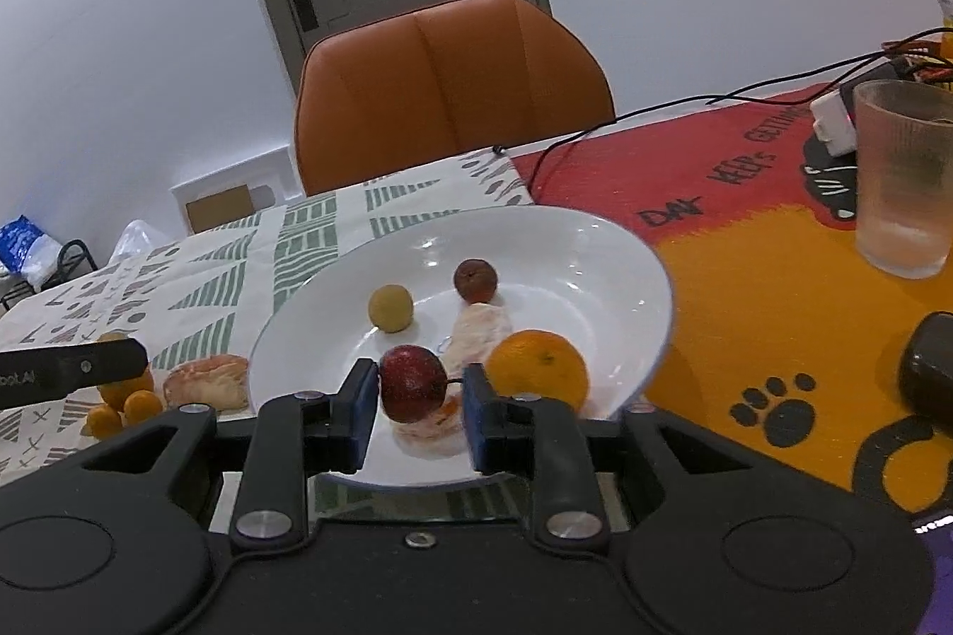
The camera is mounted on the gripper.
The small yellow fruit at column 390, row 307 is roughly 26 millimetres across.
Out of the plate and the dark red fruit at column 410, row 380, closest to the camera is the dark red fruit.
